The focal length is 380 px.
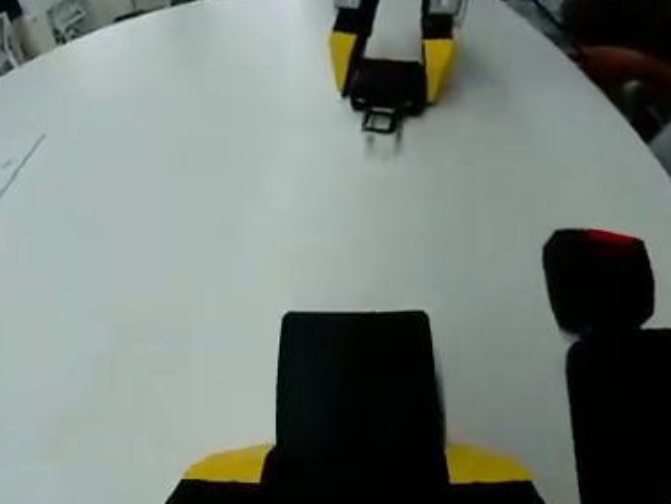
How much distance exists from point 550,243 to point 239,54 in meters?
0.33

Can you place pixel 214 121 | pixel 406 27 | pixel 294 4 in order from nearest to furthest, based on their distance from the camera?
1. pixel 214 121
2. pixel 406 27
3. pixel 294 4

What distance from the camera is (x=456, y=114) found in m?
0.24

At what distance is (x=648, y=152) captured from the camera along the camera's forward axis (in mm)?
224

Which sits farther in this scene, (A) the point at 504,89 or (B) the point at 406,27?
(B) the point at 406,27

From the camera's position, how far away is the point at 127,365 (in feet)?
0.47

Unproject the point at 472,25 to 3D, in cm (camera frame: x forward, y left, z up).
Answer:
(37.7, -16.3, 27.7)

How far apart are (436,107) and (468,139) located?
4.2 centimetres

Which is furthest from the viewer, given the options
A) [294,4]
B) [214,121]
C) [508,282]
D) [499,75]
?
[294,4]

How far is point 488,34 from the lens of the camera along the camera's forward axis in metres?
0.36

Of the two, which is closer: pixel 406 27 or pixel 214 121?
pixel 214 121

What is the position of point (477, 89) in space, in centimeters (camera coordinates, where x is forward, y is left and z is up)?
(26.9, -11.3, 13.2)

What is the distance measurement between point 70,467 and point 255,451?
10.2cm

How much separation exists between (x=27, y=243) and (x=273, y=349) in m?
0.20

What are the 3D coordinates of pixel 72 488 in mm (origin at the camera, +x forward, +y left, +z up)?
(108, 115, -99)

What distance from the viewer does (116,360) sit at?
0.15m

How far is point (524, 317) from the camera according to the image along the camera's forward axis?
14.8 cm

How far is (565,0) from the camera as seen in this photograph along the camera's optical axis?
24.00 inches

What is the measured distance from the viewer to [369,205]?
0.630ft

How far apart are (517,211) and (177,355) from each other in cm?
18.2

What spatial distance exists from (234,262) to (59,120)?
314 mm

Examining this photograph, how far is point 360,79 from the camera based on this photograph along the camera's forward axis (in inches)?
9.17
